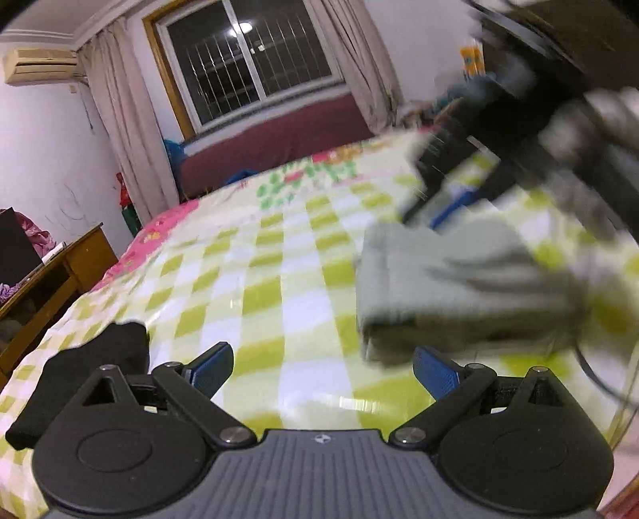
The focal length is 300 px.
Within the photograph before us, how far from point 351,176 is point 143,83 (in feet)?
7.354

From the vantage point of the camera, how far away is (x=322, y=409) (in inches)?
8.13

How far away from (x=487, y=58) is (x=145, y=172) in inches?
97.18

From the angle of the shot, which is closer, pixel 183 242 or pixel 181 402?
pixel 181 402

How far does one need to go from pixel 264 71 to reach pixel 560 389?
2.581 metres

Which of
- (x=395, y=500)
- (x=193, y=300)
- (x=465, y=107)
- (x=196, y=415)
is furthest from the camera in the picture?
(x=193, y=300)

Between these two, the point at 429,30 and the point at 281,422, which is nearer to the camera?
the point at 281,422

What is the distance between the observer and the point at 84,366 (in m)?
0.306

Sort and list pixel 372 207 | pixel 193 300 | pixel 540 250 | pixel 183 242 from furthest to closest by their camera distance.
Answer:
pixel 183 242, pixel 372 207, pixel 193 300, pixel 540 250

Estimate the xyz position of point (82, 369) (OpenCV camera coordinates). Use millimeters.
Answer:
(-343, 138, 303)

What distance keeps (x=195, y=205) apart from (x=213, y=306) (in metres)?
0.990

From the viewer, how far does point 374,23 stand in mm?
1579

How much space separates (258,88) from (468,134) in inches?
93.75

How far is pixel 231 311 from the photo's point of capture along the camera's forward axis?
1.248ft

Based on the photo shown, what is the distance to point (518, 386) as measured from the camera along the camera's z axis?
76 millimetres

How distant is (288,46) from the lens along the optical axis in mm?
1862

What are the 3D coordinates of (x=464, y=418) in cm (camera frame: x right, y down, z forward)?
(3.8, 3.9, 6.6)

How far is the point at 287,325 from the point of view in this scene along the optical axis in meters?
0.319

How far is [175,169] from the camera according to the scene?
6.814ft

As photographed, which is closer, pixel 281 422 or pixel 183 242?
pixel 281 422

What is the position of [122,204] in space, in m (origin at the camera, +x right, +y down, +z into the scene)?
(-1.706, -0.591, 2.058)

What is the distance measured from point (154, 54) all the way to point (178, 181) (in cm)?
121.2

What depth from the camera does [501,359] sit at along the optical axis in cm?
19.4
